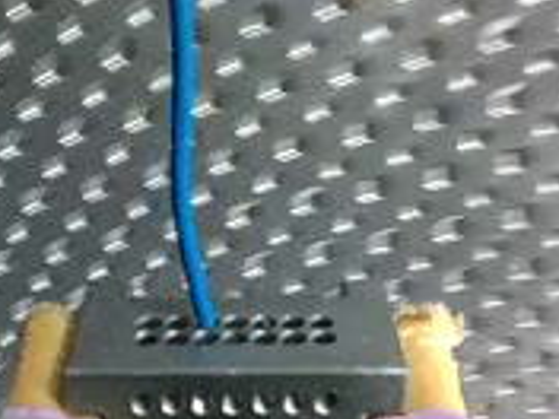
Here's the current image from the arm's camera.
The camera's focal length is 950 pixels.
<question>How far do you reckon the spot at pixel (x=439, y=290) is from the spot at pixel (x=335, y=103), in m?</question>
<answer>They're about 0.075 metres apart.</answer>
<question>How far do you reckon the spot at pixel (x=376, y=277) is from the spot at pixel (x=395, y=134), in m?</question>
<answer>They're about 0.053 metres apart.</answer>
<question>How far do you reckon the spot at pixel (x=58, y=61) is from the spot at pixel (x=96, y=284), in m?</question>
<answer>They're about 0.079 metres apart.</answer>
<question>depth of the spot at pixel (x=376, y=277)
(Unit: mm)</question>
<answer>304 millimetres from the camera.</answer>
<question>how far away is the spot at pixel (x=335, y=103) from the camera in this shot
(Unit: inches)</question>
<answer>10.7 inches from the camera.</answer>
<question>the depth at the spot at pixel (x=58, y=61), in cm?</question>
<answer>I'd say 26.3 centimetres.</answer>
